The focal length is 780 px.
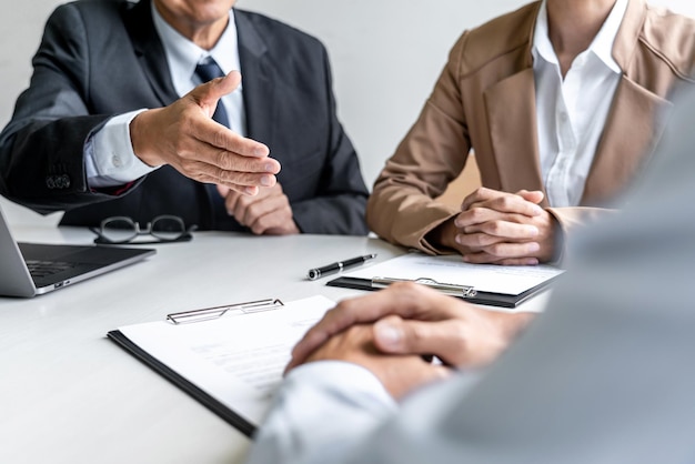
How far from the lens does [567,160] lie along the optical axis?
1.62 metres

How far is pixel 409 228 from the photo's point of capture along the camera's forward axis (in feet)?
4.73

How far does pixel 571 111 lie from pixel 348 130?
1.31 m

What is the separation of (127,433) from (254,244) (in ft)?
3.05

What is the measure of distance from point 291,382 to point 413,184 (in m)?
1.20

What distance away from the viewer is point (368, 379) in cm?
55

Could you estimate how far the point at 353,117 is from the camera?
2.82 m

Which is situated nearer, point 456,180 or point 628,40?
point 628,40

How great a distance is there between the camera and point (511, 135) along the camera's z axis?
65.2 inches

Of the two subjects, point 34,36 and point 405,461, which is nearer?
point 405,461

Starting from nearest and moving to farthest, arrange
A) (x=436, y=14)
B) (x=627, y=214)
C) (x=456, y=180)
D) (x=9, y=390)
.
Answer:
(x=627, y=214)
(x=9, y=390)
(x=456, y=180)
(x=436, y=14)

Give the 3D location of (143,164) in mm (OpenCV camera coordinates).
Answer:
(-381, -126, 1467)

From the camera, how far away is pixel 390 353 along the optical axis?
59cm

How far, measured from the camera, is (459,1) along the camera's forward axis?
2600 millimetres

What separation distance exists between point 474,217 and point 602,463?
0.92m

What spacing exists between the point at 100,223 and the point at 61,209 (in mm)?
250

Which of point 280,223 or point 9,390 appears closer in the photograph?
point 9,390

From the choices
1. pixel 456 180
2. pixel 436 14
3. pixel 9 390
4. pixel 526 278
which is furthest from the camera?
pixel 436 14

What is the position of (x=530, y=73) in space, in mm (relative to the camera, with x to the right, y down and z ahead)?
(380, -329, 1632)

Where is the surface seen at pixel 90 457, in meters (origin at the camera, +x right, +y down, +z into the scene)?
(-0.20, 0.17, 0.60)

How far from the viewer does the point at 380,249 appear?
149 cm

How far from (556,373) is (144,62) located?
5.69 feet

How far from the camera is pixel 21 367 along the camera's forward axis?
82cm
